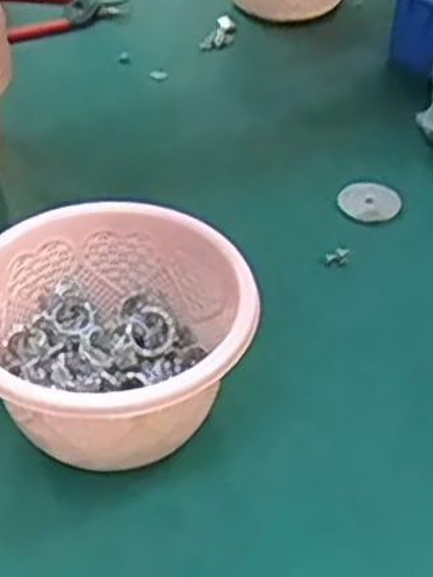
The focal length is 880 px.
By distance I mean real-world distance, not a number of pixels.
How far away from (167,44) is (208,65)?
0.044 metres

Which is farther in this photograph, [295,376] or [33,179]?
[33,179]

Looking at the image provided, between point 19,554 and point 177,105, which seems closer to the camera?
point 19,554

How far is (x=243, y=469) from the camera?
460mm

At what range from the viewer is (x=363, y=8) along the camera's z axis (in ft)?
2.927

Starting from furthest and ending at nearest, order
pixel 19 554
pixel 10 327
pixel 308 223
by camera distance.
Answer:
pixel 308 223 → pixel 10 327 → pixel 19 554

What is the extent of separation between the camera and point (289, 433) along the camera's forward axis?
0.489 meters

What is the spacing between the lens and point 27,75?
2.464ft

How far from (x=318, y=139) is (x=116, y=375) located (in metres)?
0.341

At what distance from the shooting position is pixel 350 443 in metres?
0.495

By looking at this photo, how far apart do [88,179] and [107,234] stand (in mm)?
188

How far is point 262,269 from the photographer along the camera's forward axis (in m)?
0.598

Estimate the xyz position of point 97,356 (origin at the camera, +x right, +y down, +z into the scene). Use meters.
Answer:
(-0.063, 0.035, 0.458)

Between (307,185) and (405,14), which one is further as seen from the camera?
(405,14)

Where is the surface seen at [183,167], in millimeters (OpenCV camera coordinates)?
(-26, -90, 686)

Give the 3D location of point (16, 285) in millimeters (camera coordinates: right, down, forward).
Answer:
(-110, -2, 483)

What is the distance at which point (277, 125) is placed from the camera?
2.456 feet

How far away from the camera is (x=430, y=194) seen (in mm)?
656

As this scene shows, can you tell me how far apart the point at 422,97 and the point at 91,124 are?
26.3cm

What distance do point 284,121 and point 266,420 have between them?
13.51 inches

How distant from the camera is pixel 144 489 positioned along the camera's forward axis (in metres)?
0.439

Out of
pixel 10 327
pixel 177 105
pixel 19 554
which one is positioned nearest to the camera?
pixel 19 554

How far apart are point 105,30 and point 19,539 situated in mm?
547
